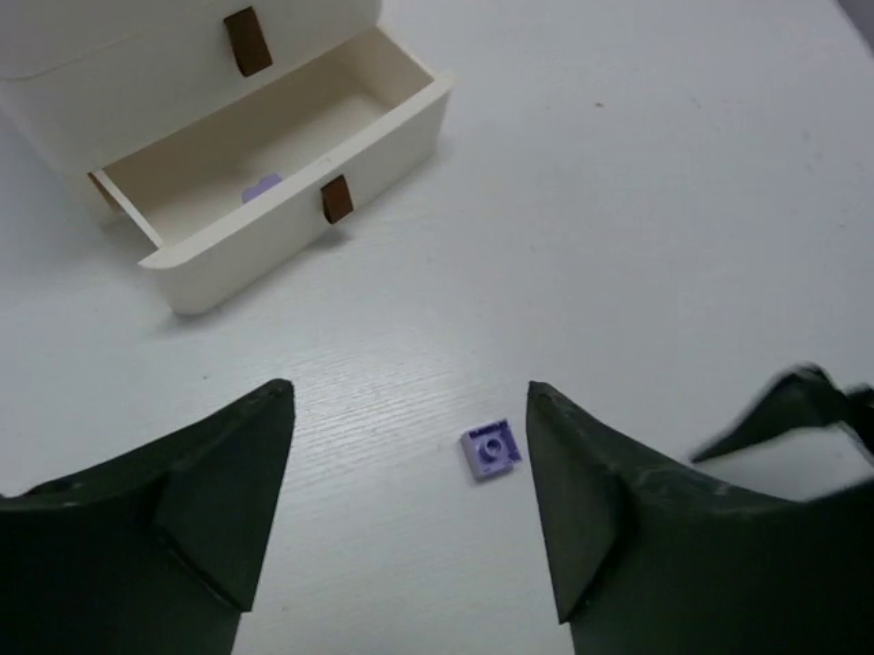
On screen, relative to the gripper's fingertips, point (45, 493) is lower.
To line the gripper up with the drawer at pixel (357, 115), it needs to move 5.9 cm left.
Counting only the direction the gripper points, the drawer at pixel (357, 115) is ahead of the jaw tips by 36.6 cm.
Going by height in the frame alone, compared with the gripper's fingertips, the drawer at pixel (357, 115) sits higher.
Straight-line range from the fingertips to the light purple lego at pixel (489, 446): 24.6 cm.
